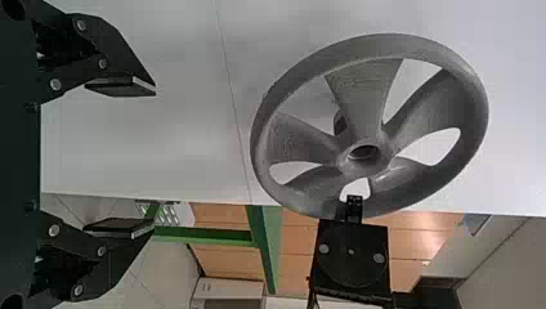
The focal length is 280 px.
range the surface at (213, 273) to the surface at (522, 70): 92.7 inches
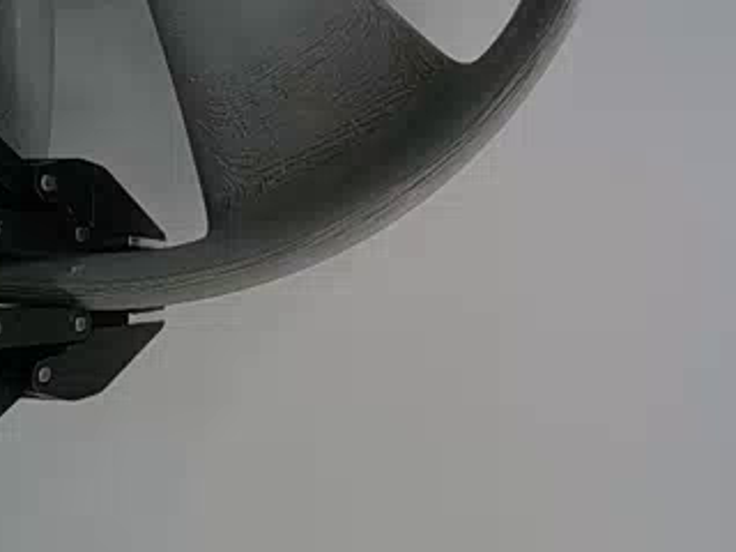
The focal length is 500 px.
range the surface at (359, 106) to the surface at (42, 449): 8.2 inches
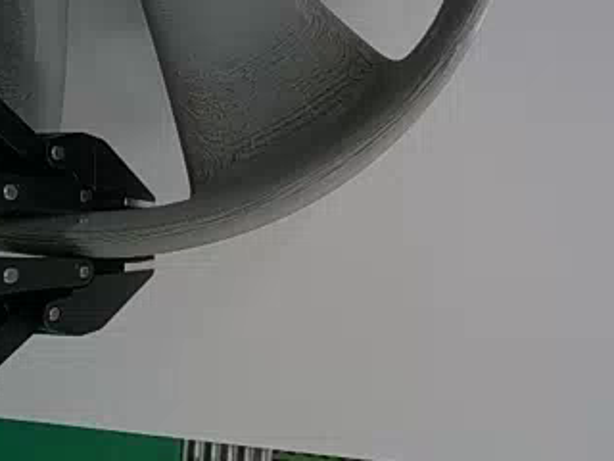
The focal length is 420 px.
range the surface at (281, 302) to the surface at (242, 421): 3.4 inches
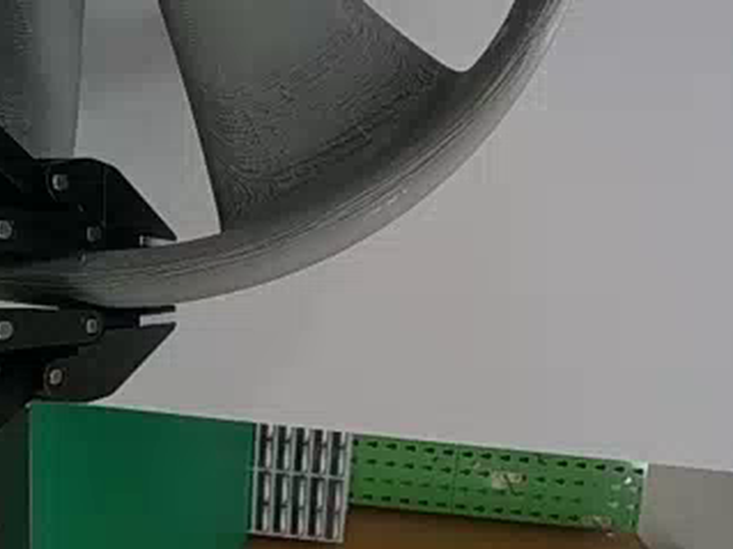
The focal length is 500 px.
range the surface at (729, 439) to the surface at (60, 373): 17.1 inches
